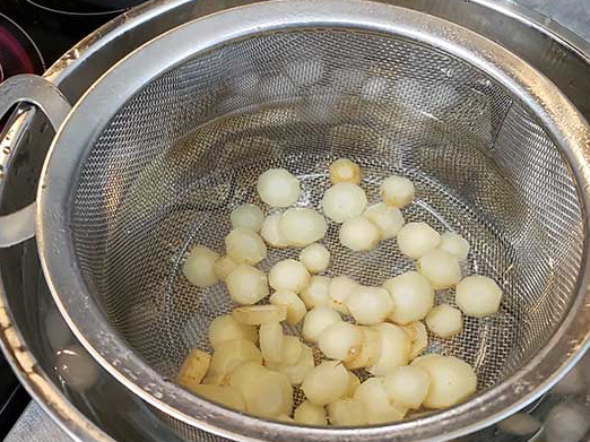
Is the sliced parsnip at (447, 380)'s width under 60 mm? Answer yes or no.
yes
